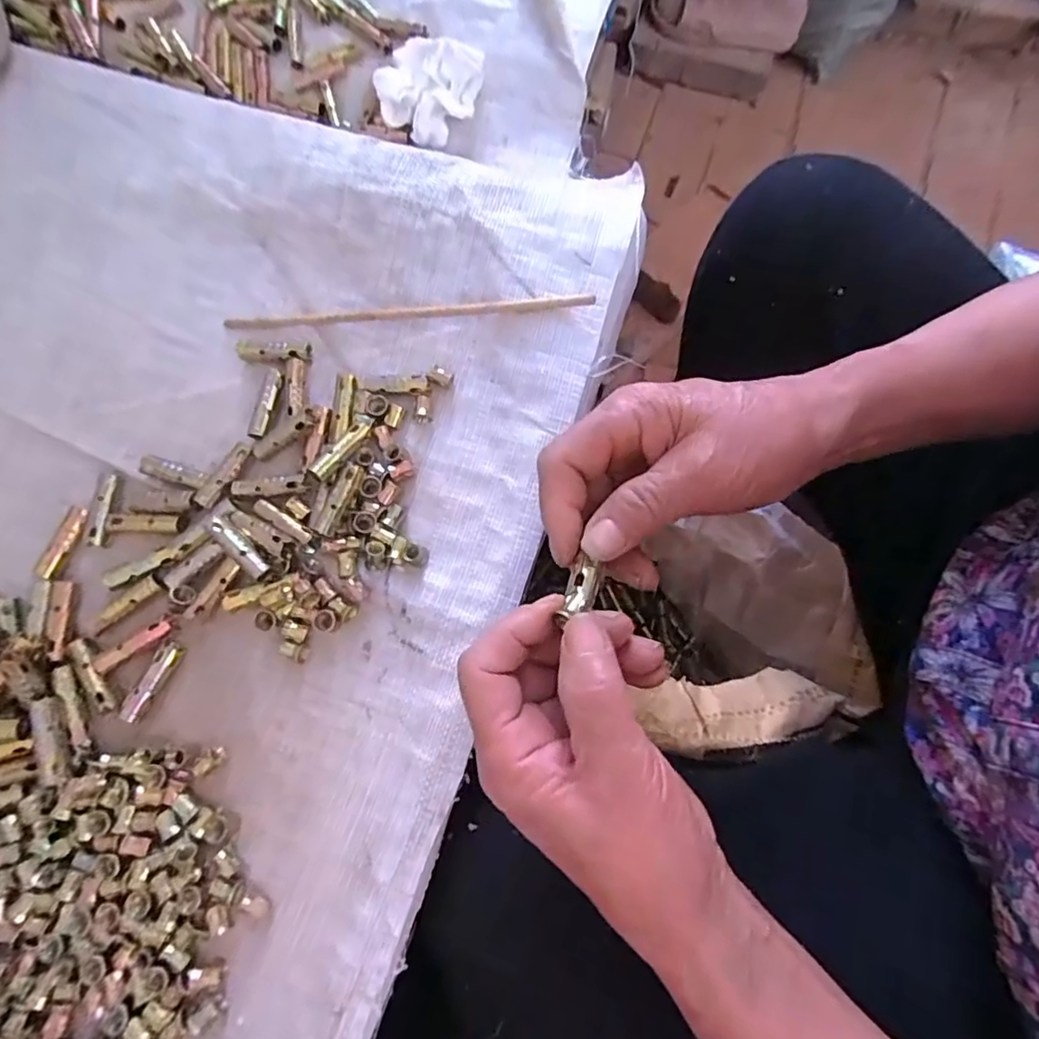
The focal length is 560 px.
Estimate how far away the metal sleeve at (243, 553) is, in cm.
28.9
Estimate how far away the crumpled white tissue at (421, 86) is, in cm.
35.9
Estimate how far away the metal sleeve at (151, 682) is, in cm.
28.3
